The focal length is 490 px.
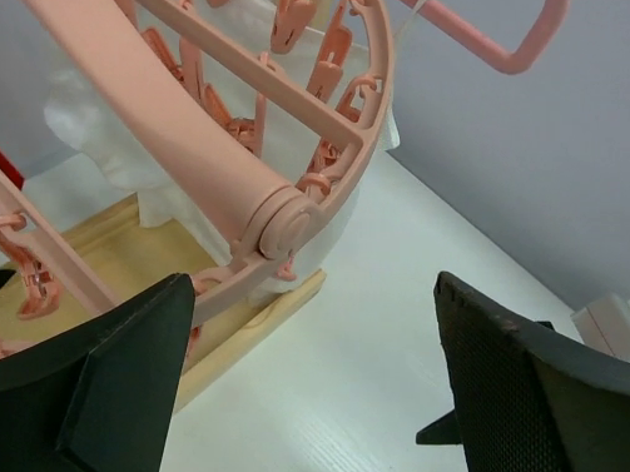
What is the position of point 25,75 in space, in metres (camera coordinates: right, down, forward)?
(-0.344, -0.191, 0.565)

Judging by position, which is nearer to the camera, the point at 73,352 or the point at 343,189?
the point at 73,352

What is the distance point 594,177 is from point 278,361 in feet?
1.541

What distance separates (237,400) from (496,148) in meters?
0.498

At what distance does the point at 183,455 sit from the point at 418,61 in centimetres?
60.8

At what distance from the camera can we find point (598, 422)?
0.210ft

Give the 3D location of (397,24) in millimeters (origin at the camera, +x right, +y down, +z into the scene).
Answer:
(123, -316, 720)

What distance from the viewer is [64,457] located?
0.248 feet

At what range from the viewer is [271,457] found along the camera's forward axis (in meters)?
0.528

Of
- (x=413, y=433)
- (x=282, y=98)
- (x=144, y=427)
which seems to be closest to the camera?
(x=144, y=427)

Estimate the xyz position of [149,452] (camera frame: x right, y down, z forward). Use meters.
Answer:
(-0.038, 0.050, 0.113)

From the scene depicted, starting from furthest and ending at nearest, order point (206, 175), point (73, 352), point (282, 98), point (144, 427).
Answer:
1. point (282, 98)
2. point (206, 175)
3. point (144, 427)
4. point (73, 352)

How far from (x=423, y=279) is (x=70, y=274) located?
579 millimetres

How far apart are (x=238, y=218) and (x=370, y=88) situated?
0.094 meters

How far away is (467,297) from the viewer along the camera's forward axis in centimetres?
12.0

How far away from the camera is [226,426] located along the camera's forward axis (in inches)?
20.99

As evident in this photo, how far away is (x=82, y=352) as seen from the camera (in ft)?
0.283

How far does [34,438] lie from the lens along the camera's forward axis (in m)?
0.068

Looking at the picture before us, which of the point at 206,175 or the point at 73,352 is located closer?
the point at 73,352

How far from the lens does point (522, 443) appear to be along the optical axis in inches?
3.44

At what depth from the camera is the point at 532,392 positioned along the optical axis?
0.273ft

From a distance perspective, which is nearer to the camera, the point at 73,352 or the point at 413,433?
the point at 73,352

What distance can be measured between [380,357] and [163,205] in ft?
1.071
